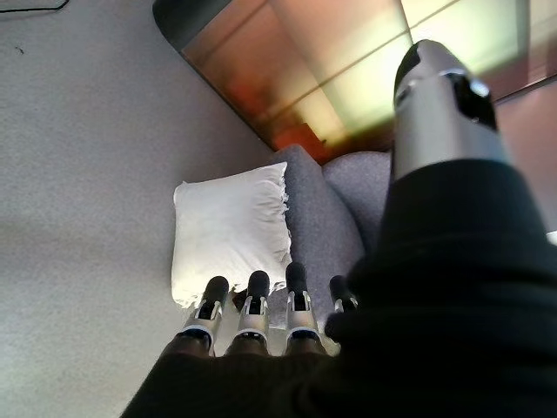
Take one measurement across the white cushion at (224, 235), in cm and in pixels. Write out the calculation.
Real size: about 36.5 cm
Opposite edges: (176, 238), (288, 232)
Apparent size = sqrt((288 - 176)^2 + (238 - 232)^2) = 112 px
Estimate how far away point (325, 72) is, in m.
1.326
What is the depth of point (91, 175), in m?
0.787
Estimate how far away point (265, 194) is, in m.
0.826
